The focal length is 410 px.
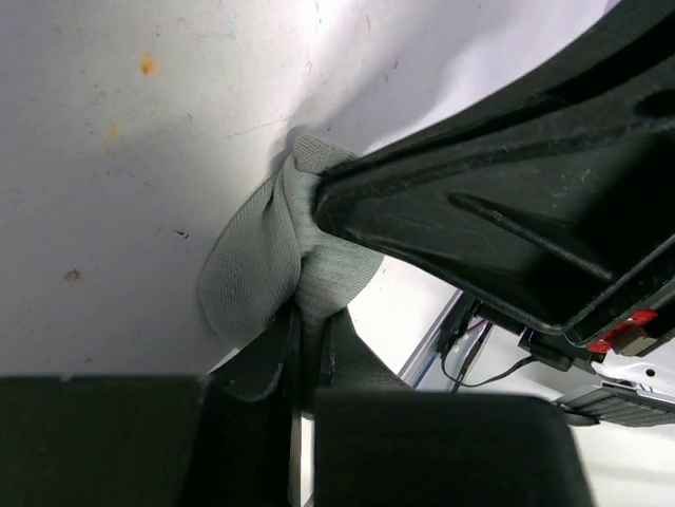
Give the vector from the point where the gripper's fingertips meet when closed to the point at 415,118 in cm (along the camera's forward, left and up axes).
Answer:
(3.1, -4.0, 7.8)

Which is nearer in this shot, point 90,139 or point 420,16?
point 90,139

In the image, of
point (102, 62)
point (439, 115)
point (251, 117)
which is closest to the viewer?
point (102, 62)

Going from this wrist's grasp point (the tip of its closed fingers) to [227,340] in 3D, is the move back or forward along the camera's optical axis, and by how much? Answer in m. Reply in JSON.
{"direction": "back", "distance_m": 0.020}

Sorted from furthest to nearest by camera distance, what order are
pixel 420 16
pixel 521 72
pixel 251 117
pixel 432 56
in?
1. pixel 521 72
2. pixel 432 56
3. pixel 420 16
4. pixel 251 117

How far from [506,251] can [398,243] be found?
0.03m

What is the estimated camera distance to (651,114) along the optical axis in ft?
0.27

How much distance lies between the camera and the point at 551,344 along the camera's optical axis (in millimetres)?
432

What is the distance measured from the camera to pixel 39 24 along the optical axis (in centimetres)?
6.1

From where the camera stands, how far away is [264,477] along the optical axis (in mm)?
64

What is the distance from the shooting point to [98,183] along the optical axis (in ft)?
0.26

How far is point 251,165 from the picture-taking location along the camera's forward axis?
0.11 m

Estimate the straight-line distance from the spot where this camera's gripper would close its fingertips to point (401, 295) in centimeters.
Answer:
13.8

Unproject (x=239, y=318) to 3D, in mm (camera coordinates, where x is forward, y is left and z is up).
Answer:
(125, 29, -19)

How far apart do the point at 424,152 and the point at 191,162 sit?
0.06 metres

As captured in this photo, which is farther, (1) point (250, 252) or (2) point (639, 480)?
(2) point (639, 480)

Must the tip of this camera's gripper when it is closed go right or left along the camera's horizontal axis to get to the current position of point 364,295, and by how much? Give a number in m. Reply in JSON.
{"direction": "right", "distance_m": 0.021}

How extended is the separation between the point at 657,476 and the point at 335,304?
893 mm

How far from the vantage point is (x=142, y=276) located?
0.315ft

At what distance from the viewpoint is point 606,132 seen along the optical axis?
0.282 ft

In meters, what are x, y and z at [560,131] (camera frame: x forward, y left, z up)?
(0.090, -0.049, 0.027)

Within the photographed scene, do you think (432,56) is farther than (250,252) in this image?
Yes

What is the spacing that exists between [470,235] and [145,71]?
0.08 metres

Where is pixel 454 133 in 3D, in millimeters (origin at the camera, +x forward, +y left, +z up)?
(109, -31, 32)

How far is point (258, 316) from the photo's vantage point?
0.416 ft

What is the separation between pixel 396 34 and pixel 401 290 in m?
0.17
